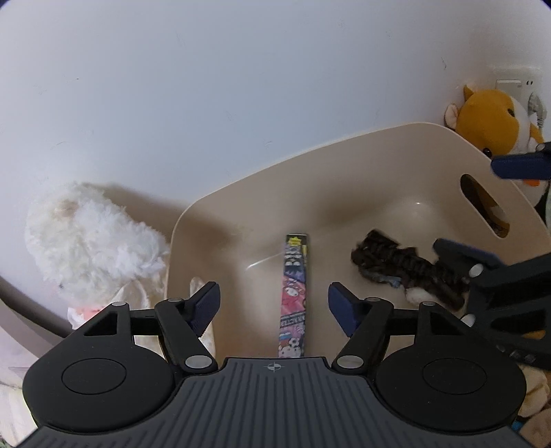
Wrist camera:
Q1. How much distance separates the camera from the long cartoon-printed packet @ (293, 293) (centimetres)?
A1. Close to 26.6 centimetres.

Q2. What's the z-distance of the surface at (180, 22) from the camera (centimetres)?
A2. Roughly 14.1 centimetres from the viewpoint.

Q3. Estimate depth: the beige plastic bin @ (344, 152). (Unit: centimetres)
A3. 24.0 centimetres.

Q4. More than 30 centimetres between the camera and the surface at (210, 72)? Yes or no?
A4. no

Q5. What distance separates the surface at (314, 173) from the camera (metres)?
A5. The depth is 0.250 metres.

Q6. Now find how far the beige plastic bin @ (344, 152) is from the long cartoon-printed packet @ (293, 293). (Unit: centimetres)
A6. Roughly 15.4 centimetres in a straight line.

